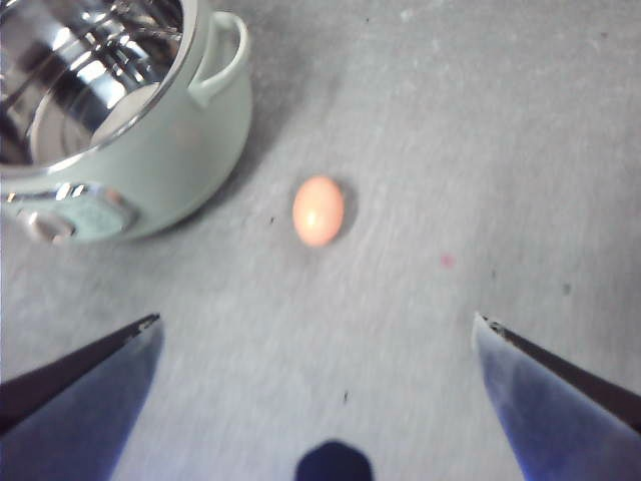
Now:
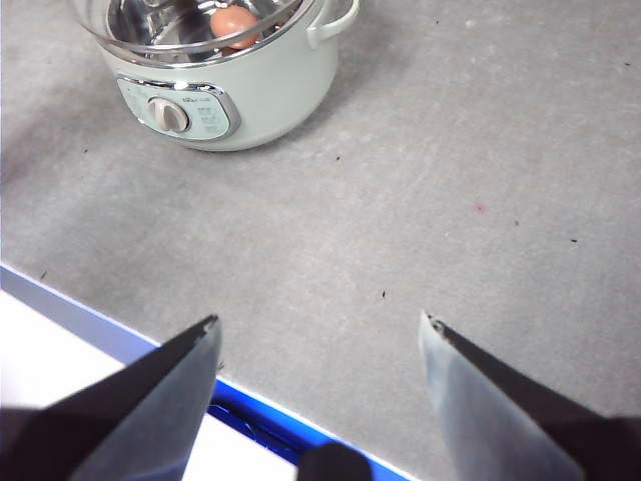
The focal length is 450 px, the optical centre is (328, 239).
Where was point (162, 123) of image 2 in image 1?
[40, 236]
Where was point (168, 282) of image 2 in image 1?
hidden
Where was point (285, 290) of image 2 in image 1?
[230, 405]
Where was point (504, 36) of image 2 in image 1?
[448, 25]
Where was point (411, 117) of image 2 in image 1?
[350, 152]
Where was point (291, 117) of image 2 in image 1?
[204, 186]
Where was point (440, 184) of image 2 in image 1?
[395, 236]
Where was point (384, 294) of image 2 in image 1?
[346, 393]
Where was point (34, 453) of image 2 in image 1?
on the gripper
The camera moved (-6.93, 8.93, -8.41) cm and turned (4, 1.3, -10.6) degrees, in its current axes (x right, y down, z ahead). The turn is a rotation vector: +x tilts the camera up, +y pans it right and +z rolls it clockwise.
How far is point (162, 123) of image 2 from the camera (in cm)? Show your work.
In image 1: (40, 236)
Lens distortion: small
With the camera's turn undone = (40, 236) rotated by (-4, -1.3, 10.6) degrees = (29, 213)
Parallax in x = 29 − 162 = -133 px
Pixels from centre = 29 − 328 = -299 px
Depth = (focal length × move right − pixels from centre × move ahead) ÷ parallax = (450 × (-6.93) − (-299) × (-8.41)) ÷ (-133) = (-3118.5 − 2514.59) ÷ (-133) = -5633.09 ÷ (-133) = 42.4 cm
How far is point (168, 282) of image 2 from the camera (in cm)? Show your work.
In image 1: hidden, so can't triangulate
Depth by eye ≈ 44.3 cm
